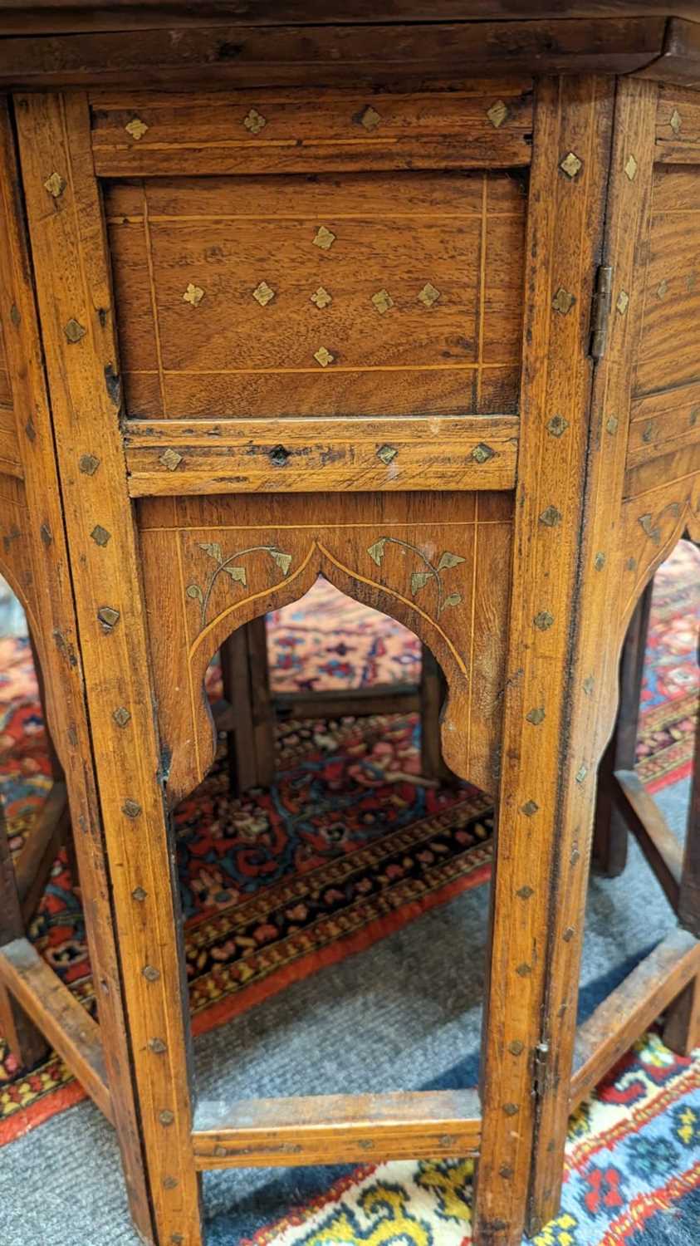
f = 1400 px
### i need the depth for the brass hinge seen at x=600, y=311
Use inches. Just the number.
29.3

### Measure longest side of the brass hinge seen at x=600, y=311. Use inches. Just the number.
2.0

